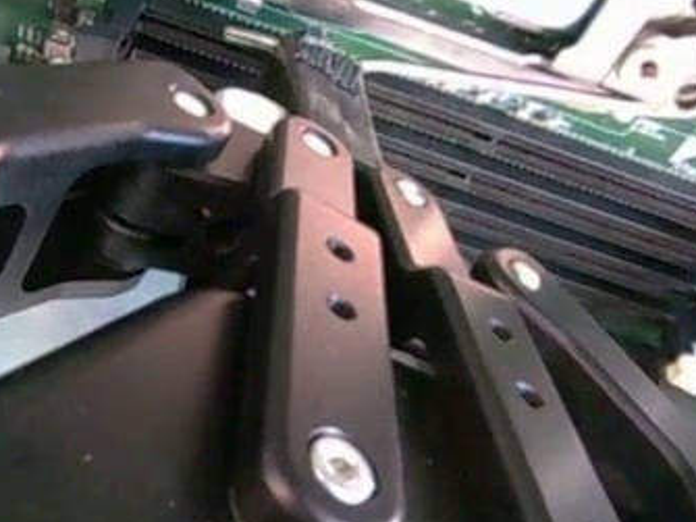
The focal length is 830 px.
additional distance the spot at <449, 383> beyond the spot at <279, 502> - 31 millimeters
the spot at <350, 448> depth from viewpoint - 80 millimeters
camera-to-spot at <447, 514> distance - 88 millimeters
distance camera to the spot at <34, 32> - 140 millimeters
